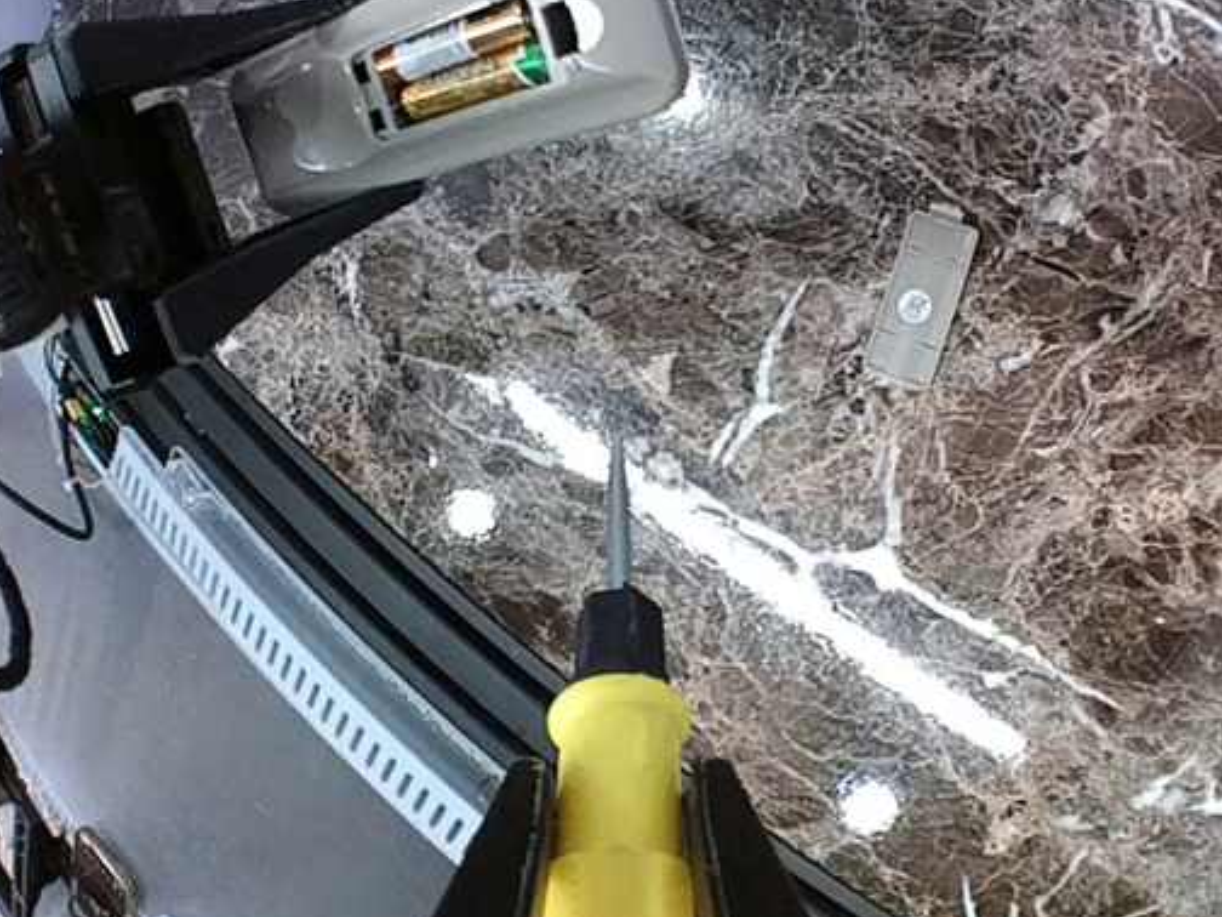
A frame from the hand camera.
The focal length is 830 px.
Roughly how long would you say the small grey battery cover at (924,287) is in metres? Number only.
0.059
Could you work out the distance between the screwdriver at (619,881) and the small grey battery cover at (924,287) in metres? Number only.
0.226
Please report the distance between the lens and the small grey battery cover at (924,287). Measure in metres. Number only.
0.257
